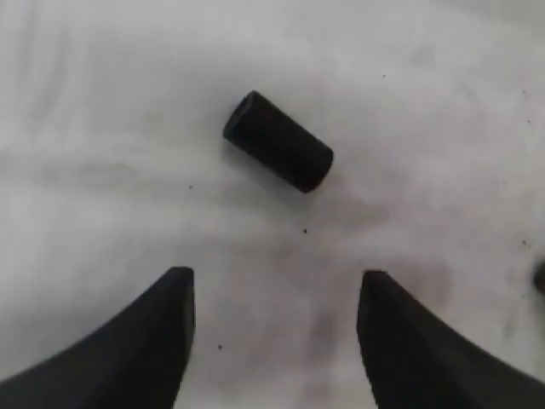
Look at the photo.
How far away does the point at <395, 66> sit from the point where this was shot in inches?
6.2 in.
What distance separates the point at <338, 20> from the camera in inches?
5.9 in.
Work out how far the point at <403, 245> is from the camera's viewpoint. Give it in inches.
6.5 in.
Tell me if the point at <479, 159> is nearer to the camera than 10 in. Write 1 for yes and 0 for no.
1
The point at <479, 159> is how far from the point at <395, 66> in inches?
2.1 in.
